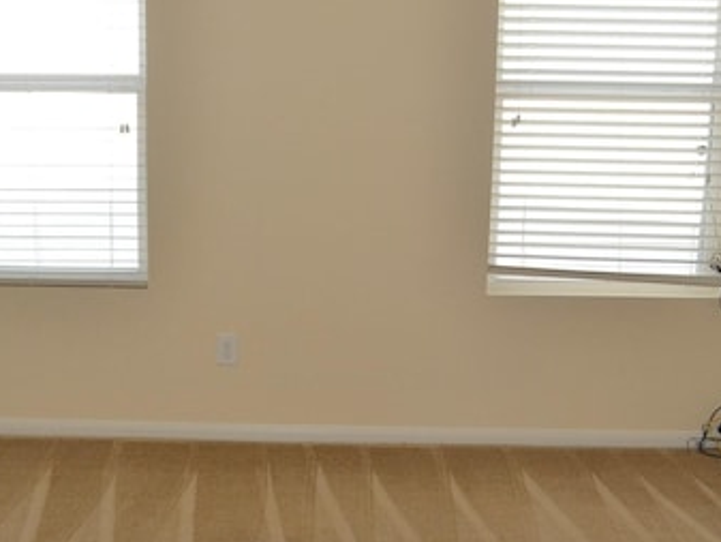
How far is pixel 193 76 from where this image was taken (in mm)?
3470

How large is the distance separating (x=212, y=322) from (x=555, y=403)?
52.8 inches

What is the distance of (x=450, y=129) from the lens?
3.56 meters

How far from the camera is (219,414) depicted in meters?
3.71

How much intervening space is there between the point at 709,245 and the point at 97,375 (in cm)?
235

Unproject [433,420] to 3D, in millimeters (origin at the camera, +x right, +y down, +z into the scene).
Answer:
(273, 571, 3749)

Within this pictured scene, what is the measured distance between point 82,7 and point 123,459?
64.8 inches

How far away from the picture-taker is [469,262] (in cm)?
365

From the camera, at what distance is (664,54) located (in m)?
3.53

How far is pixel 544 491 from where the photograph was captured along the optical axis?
3394 mm

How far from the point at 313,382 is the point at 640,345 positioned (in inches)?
49.1

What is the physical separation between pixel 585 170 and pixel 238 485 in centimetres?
168

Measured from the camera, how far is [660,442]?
381cm

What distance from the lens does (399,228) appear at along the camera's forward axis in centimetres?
362

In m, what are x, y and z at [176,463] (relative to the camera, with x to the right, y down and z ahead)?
(-0.67, 0.70, 3.48)

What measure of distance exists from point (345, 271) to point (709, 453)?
153 centimetres

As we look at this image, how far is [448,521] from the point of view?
315cm

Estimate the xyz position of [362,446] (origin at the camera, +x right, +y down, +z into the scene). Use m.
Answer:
(0.00, 0.66, 3.71)
